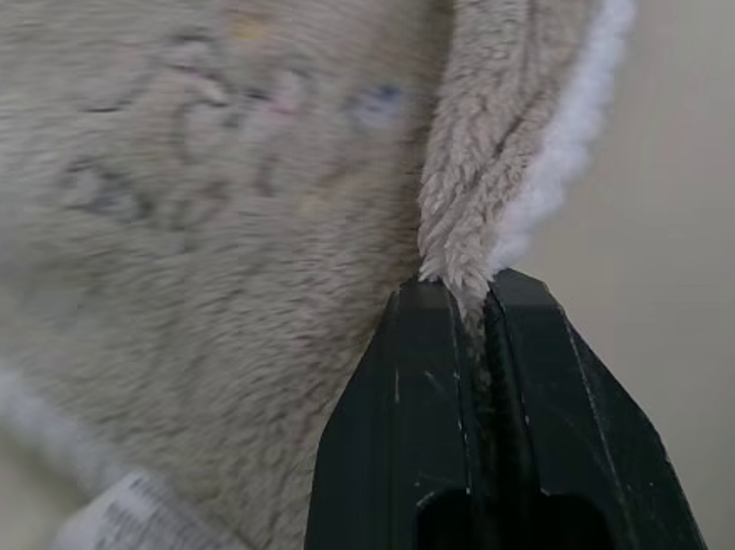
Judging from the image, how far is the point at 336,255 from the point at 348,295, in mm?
Approx. 7 millimeters.

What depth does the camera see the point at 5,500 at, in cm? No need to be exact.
Approx. 11 centimeters.

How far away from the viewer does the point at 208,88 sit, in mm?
Approx. 119 millimeters.

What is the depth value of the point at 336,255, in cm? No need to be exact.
Approx. 10 centimeters.

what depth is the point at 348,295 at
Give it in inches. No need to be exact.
Approx. 4 inches.

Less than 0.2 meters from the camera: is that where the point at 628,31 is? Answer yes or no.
Yes.

